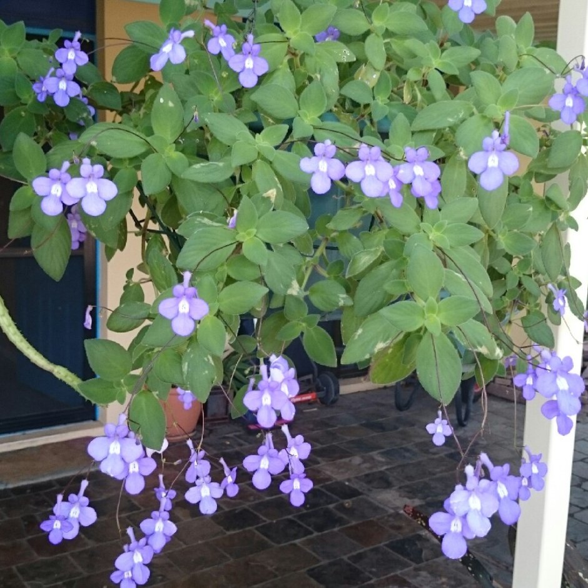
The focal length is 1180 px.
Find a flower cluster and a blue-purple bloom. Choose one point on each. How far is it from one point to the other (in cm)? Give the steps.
Flower cluster: pixel (376, 173), depth ≈ 92.5 cm
Blue-purple bloom: pixel (184, 307), depth ≈ 86.1 cm
Offset in the image plane ≈ 17.9 cm
Depth offset = 92.5 − 86.1 = 6.4 cm
Distance = √(offset in the image plane² + depth offset²) = √(17.9² + 6.4²) = 19.0 cm
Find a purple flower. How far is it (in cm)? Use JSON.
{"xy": [475, 501], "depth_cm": 86.3}
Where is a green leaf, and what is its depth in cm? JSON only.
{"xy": [438, 367], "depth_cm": 88.7}
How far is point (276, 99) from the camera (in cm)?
100.5
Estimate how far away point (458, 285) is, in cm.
92.4
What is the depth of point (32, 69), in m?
1.133
